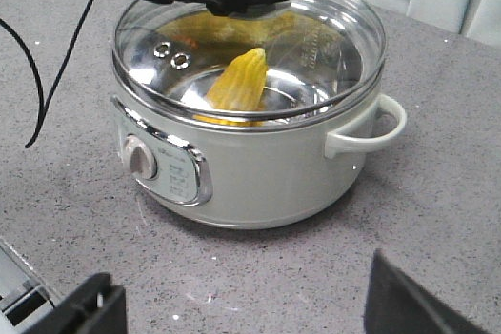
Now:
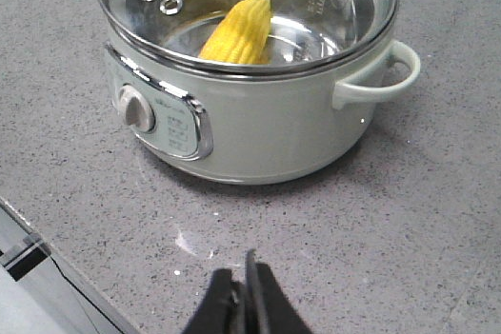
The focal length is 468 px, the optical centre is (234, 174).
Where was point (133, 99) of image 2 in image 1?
[137, 148]
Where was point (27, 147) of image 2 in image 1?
[32, 194]
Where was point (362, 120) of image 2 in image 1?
[354, 167]
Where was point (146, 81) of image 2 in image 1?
[149, 131]
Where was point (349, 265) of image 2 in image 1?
[344, 310]
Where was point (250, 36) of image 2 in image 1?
[248, 89]
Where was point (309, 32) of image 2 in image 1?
[302, 85]
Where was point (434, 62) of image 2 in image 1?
[422, 112]
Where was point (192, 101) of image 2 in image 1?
[193, 150]
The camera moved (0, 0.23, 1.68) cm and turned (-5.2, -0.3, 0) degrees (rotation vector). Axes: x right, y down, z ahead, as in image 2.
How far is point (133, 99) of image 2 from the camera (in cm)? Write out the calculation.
Same point in image 1: (137, 148)
Lens distortion: small
Corrected for the turn = (137, 148) rotated by (5.2, 0.3, 0) degrees = (139, 105)
Disparity in x = 139 − 133 = 6 px, too small to triangulate
Depth ≈ 35.6 cm
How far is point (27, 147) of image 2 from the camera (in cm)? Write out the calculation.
Same point in image 1: (32, 194)
Lens distortion: small
Corrected for the turn = (32, 194) rotated by (5.2, 0.3, 0) degrees = (35, 151)
Disparity in x = 35 − 27 = 8 px, too small to triangulate
Depth ≈ 45.5 cm
